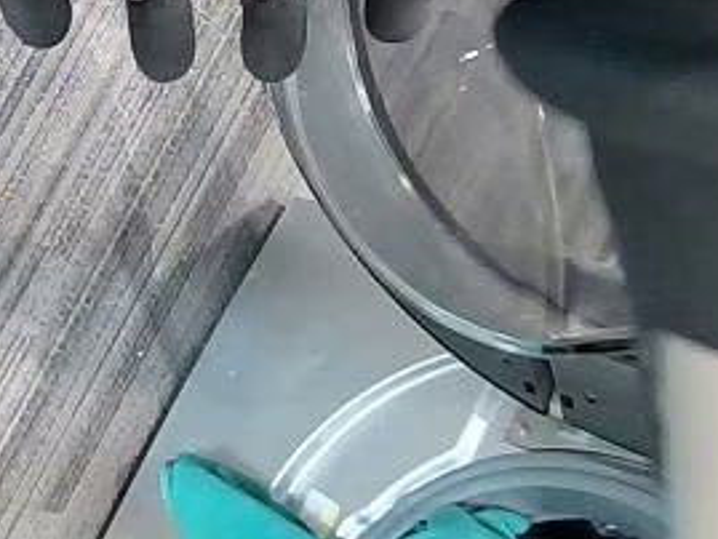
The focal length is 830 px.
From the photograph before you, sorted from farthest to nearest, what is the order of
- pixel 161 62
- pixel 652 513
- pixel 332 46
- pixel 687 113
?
pixel 652 513
pixel 332 46
pixel 161 62
pixel 687 113

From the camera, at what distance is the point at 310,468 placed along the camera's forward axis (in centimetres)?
64.0

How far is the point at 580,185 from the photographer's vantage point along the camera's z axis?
39.4 centimetres

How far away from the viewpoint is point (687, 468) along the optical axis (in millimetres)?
88

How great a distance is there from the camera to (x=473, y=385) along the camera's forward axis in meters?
0.600

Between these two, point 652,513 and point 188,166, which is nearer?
point 652,513

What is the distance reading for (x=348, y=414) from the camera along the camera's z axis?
643 millimetres

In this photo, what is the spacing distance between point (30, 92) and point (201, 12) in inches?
6.54

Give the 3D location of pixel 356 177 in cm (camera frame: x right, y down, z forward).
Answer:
(-0.2, -4.7, 42.2)

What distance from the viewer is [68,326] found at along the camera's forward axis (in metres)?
0.678

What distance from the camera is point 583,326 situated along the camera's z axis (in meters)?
0.439

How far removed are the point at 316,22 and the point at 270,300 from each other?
0.400m

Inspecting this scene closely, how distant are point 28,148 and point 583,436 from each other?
1.438 feet

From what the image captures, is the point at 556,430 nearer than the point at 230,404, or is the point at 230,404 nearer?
the point at 556,430

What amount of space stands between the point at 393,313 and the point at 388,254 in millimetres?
232

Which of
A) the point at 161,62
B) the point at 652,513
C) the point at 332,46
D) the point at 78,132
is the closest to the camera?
the point at 161,62

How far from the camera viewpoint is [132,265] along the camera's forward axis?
703mm

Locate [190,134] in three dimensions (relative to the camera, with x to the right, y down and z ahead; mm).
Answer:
(-146, -118, 709)

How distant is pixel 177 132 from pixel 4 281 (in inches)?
7.59

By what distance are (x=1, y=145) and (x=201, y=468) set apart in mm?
290

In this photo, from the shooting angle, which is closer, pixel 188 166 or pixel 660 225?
pixel 660 225

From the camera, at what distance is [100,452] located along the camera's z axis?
0.732 m

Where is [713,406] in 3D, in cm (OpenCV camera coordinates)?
(3.0, 1.1, 7.9)
